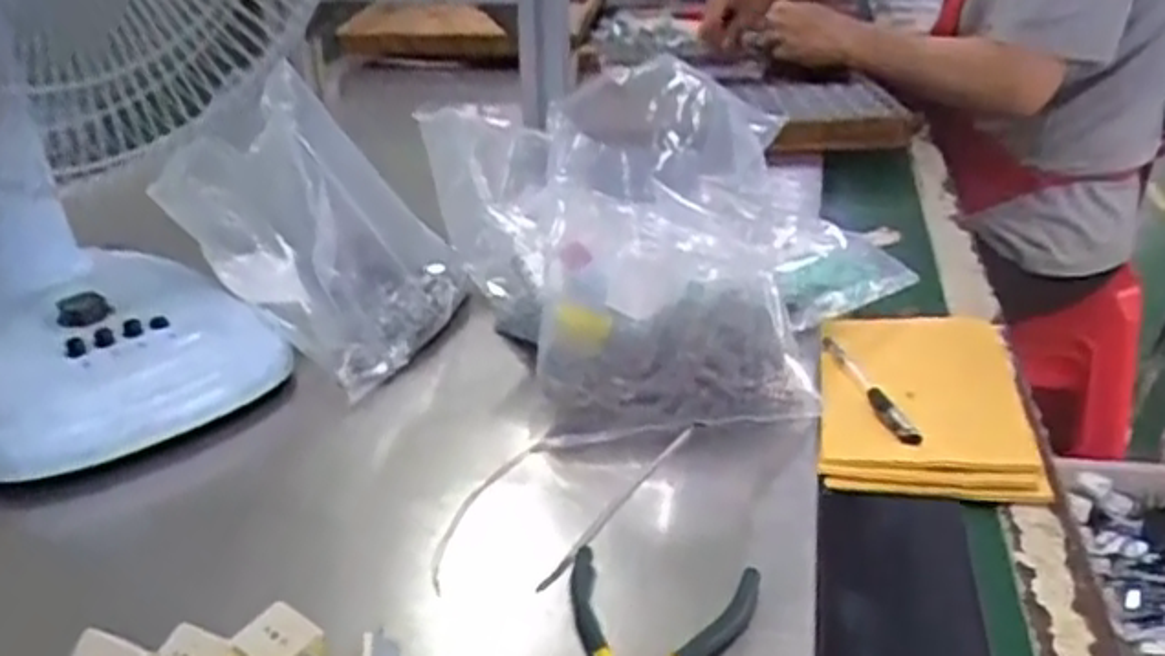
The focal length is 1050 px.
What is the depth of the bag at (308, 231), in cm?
75.8
